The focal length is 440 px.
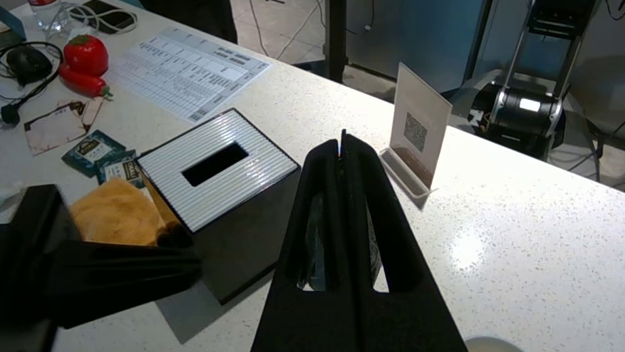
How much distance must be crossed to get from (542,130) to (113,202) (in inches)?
47.78

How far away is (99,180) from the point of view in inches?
26.31

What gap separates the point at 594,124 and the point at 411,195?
57.13 inches

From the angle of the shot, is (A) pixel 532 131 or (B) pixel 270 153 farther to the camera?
(A) pixel 532 131

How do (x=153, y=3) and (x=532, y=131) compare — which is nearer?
(x=153, y=3)

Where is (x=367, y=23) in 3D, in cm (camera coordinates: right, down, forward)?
(24.9, -70.9, 201.2)

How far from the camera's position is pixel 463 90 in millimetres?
1709

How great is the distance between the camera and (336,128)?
723mm

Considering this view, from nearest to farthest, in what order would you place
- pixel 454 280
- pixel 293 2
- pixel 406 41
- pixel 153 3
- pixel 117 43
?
1. pixel 454 280
2. pixel 117 43
3. pixel 153 3
4. pixel 406 41
5. pixel 293 2

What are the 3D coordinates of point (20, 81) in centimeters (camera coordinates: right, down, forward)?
(-58.7, -19.0, 84.8)

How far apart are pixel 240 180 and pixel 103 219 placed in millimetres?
256

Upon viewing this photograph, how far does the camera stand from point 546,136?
4.372 ft

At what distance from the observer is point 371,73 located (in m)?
2.222

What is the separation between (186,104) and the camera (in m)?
0.791

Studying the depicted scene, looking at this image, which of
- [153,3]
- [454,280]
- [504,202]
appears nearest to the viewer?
[454,280]

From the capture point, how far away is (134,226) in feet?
1.978

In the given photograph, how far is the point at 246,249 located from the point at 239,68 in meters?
0.481

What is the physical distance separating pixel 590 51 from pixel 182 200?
1655 mm

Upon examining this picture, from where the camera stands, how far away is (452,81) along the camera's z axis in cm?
197.4

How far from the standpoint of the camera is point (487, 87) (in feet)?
5.518

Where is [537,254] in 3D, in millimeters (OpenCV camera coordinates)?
(283, 99, 552)

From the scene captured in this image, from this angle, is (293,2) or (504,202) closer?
(504,202)

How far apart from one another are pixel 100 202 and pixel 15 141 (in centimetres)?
27.9
